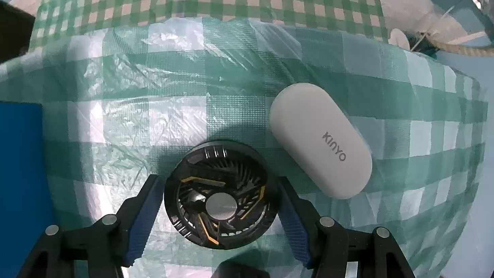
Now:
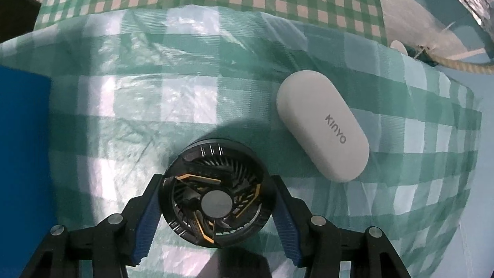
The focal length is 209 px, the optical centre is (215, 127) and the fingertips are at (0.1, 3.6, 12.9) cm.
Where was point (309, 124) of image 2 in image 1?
[305, 143]
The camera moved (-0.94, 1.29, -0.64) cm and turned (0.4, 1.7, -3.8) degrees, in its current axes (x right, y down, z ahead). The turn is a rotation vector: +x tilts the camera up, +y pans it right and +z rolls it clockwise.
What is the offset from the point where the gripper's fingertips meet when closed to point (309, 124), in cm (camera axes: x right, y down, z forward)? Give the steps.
Same point in image 1: (305, 143)
Lens distortion: small
Without the rotation = (305, 143) rotated by (-0.4, -1.7, 3.8) degrees = (297, 150)
Disparity in y = 150 - 124 = 26 px
Pixels from centre = 150 - 127 = 23 px
Depth = (focal length * move down - pixels from centre * move ahead) / disparity = (209 * 1.29 - 23 * (-0.64)) / 26 = (269.61 - (-14.72)) / 26 = 284.33 / 26 = 10.9 cm
Right of the camera ≈ 5.3 cm
Down from the camera ≈ -0.2 cm
From the fingertips = (right, down, depth) - fingertips = (5.3, -0.2, 10.9) - (0.1, 3.6, 12.9) = (5.2, -3.8, -2.0) cm
If I closed now, would that point be between the fingertips? no
